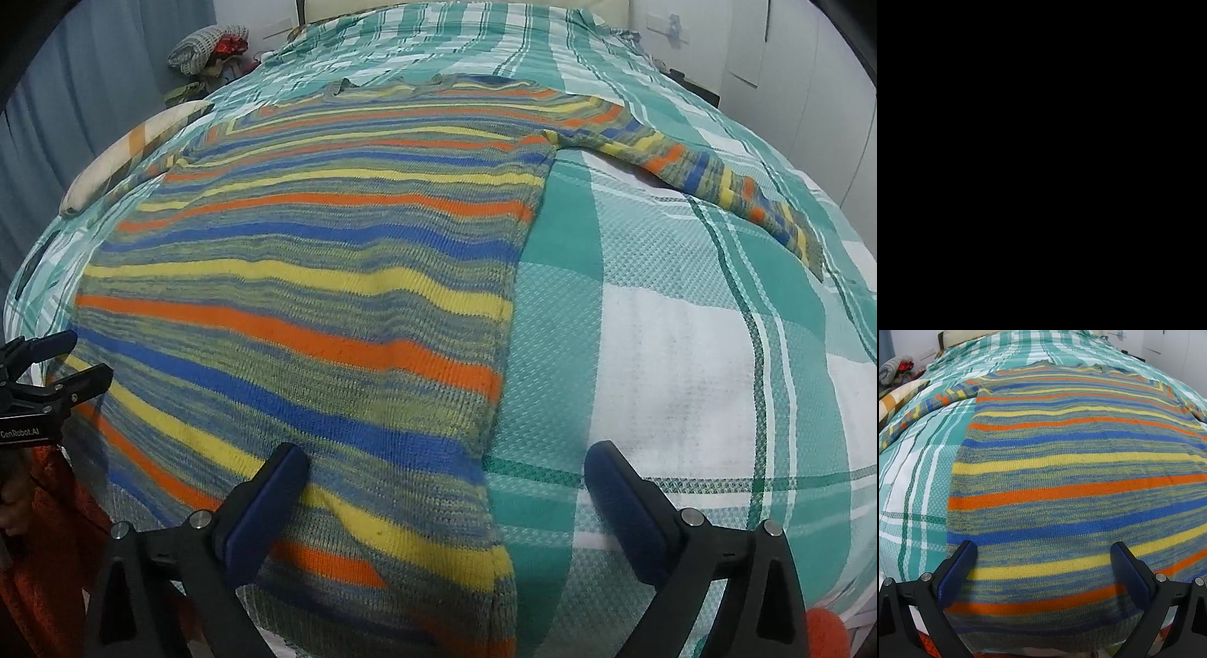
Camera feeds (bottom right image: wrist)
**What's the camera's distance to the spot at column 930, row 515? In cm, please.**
10.1 centimeters

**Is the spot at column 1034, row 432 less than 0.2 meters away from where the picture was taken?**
Yes

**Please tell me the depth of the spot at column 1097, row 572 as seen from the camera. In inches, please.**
3.5 inches

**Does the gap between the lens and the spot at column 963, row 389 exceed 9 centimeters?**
Yes

